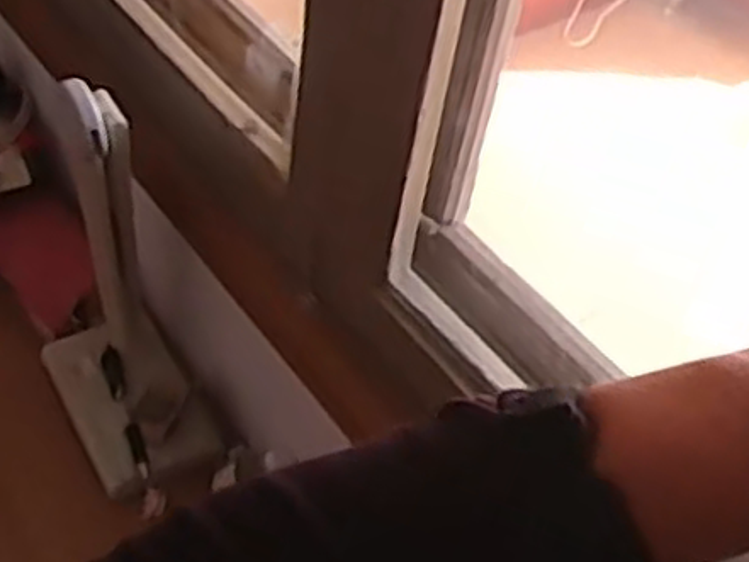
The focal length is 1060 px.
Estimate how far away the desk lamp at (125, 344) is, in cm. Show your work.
Opposite edges: (59, 80), (176, 473)
Actual size ≈ 31.1 cm
Size in pixels = √((176 − 59)² + (473 − 80)²) = 410 px
Distance = focal length × actual size ÷ size in pixels = 1060 × 31.1 ÷ 410 = 80.4 cm
